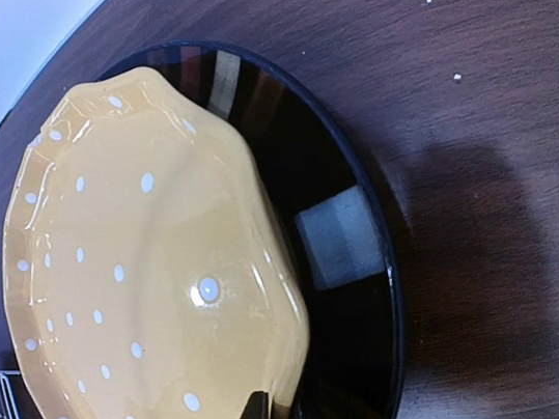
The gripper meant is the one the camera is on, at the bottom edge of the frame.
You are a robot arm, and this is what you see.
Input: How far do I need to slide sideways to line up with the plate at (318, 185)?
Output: 1.0 centimeters to the right
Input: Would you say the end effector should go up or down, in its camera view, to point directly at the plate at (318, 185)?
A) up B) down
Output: A)
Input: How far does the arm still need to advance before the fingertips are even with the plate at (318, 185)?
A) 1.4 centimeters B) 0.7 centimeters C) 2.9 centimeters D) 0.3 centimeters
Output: C)
